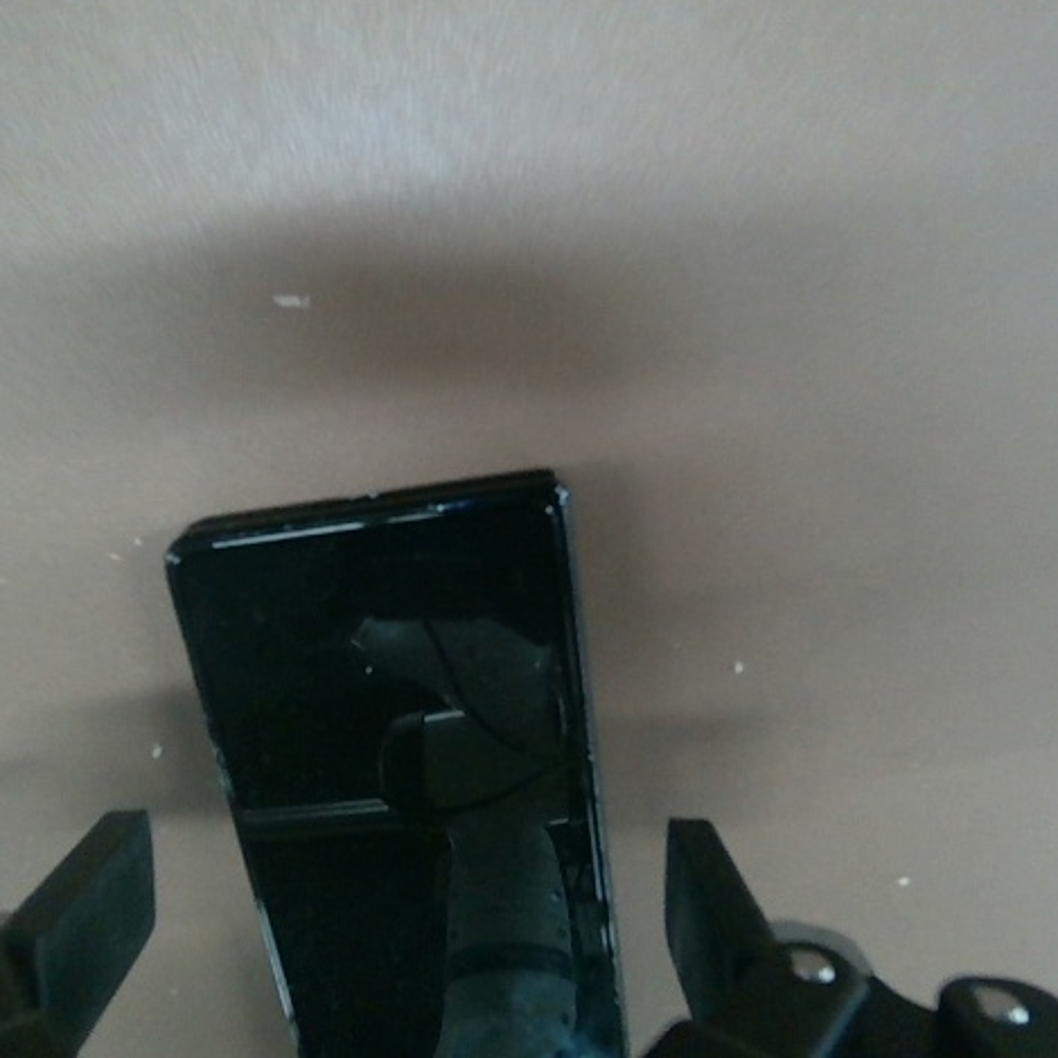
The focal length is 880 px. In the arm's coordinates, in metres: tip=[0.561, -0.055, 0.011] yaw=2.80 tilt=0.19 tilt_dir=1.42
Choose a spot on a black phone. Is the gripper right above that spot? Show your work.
Black phone: at (386, 653)
Going straight down, the gripper lands at: (417, 825)
Offset right in the image ≈ -0.005 m
Offset up in the image ≈ 0.037 m
Image right, in the arm's axes = (cos(yaw), sin(yaw)) = (cos(2.80), sin(2.80)) = (-0.942, 0.335)
Image up, in the arm's axes = (-sin(yaw), cos(yaw)) = (-0.335, -0.942)
Move = offset right × image right + offset up × image up = -0.005 × (-0.942, 0.335) + 0.037 × (-0.335, -0.942) = (-0.008, -0.037) m
New position = tip + move = (0.561, -0.055) + (-0.008, -0.037) = (0.553, -0.092) m
Distance to move = √((-0.008)² + (-0.037)²) = 0.038 m
Lined up (within 0.02 m)? 0.038 ≥ 0.02, so no
